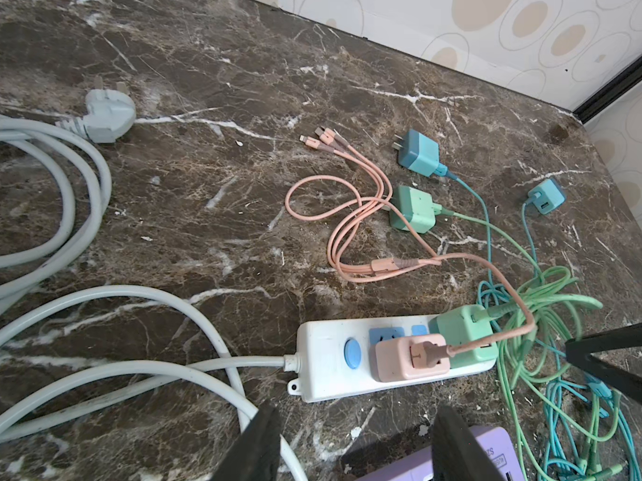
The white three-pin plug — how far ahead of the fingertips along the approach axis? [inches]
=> 7.9
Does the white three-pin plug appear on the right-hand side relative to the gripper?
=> no
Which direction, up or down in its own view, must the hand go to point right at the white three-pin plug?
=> up
